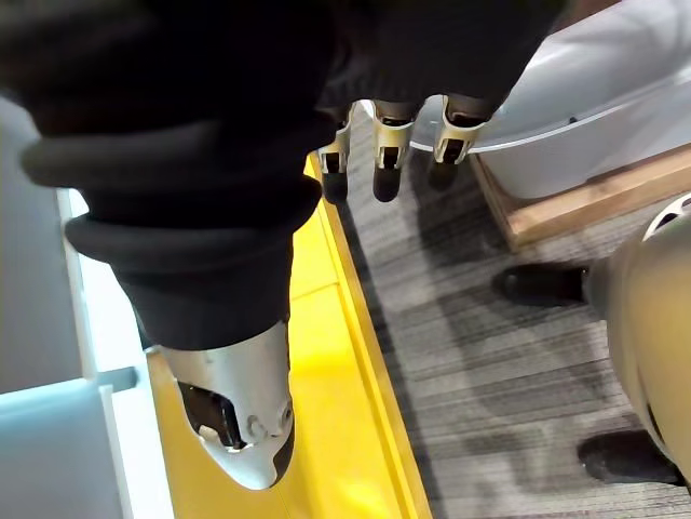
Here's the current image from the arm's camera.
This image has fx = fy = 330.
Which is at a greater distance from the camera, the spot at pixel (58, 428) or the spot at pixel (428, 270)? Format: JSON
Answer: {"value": "spot at pixel (58, 428)"}
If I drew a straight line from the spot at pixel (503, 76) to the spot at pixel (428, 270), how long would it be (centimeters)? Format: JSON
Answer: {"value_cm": 54.9}
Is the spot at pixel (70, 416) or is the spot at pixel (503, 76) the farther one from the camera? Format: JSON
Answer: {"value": "spot at pixel (70, 416)"}
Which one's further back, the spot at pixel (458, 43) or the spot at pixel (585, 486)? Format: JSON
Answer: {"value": "spot at pixel (585, 486)"}
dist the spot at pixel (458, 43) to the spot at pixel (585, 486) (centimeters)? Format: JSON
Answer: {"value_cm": 66.7}
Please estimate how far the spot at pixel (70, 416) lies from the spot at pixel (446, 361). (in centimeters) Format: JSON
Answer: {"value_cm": 85.5}
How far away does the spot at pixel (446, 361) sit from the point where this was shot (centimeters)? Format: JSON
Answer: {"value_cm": 58.9}
